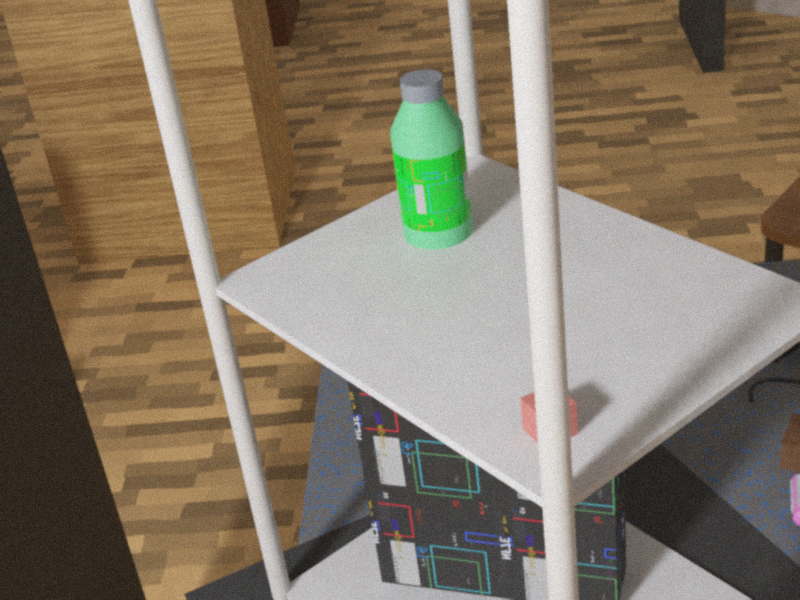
the bottle at (430, 165) z-depth (cm) = 88.1
the point at (477, 258) vs the point at (709, 420) nearer = point at (477, 258)
estimated depth of the point at (320, 587) (cm) = 108.4
